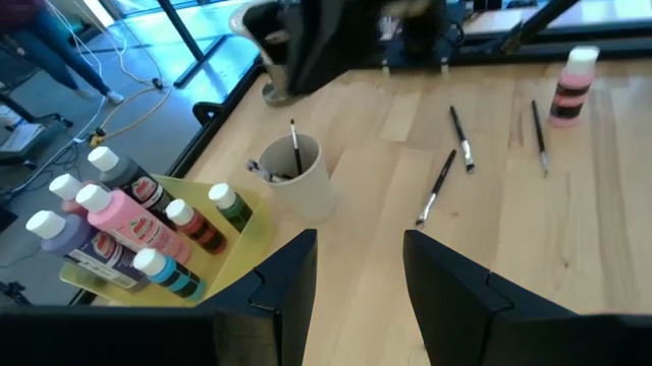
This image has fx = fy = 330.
- Using depth, how far is pixel 99,229 from the pale cup @ 297,181? Roughly is fine. Reply in plain English.
- About 26cm, straight-line.
- is pixel 364,236 behind pixel 14,135 depth-wise
- nope
- Is it the pale cup @ 297,181 or pixel 94,114 that's farther from the camera? Reply in plain English.
- Pixel 94,114 is the more distant one.
- Compare the depth of pixel 99,229 and pixel 164,186. Which is farther? Reply in plain English.
- The more distant is pixel 164,186.
- Checking: how far is pixel 528,248 from my camera right now? Roughly is fine. Reply in plain English.
- Roughly 36cm.
- what is distance of pixel 619,289 to the camera
Roughly is fine. Reply in plain English.
- Maybe 31cm.
- Taking depth into account, what's the distance between pixel 619,289 and pixel 364,236? Roughly is fine. Reply in plain English.
- Roughly 26cm in a straight line.
